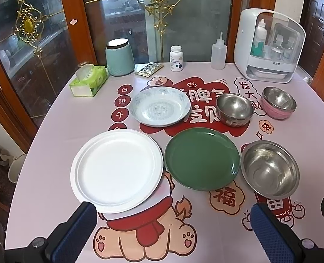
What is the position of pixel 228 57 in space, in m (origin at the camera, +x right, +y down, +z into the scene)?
(0.302, -0.353, 0.769)

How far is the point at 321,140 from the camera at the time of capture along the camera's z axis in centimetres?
44.5

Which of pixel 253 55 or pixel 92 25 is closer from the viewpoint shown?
pixel 253 55

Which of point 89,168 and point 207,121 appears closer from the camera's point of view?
point 89,168

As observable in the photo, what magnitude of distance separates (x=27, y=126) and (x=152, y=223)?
1251 mm

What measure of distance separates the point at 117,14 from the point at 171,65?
33.3 centimetres

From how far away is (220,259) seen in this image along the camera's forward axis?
0.888ft

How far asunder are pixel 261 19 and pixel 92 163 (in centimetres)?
73.5

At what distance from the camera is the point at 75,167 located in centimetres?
42.4

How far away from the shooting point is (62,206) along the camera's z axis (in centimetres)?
36.0

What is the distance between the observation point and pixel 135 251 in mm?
293

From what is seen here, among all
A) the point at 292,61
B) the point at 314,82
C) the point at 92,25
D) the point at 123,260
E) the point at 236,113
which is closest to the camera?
the point at 123,260

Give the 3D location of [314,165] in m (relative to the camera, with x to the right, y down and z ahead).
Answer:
(0.439, 0.086, 0.385)

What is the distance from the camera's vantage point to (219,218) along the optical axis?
328 millimetres

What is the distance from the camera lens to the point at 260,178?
38.1 cm

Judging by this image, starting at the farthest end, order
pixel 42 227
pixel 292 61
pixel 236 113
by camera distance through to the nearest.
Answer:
pixel 292 61 → pixel 236 113 → pixel 42 227

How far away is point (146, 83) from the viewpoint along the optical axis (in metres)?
0.666

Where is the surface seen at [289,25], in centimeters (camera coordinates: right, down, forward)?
(48.8, -44.1, 50.3)

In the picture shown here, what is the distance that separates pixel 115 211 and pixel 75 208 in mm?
109

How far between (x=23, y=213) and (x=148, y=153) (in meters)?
0.381

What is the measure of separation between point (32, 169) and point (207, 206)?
0.492m

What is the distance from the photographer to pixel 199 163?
16.39 inches

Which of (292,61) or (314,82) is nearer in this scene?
(292,61)
